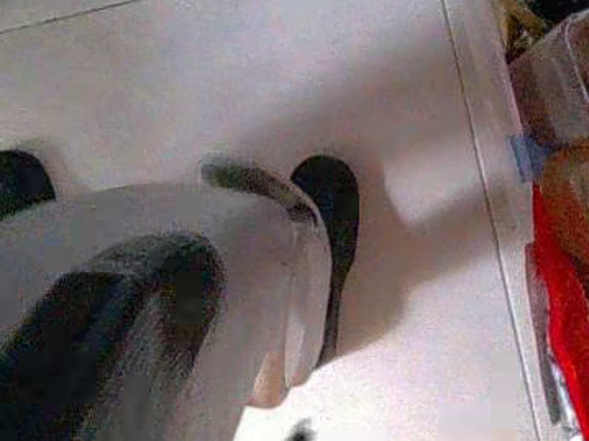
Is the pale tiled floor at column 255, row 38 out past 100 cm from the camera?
no

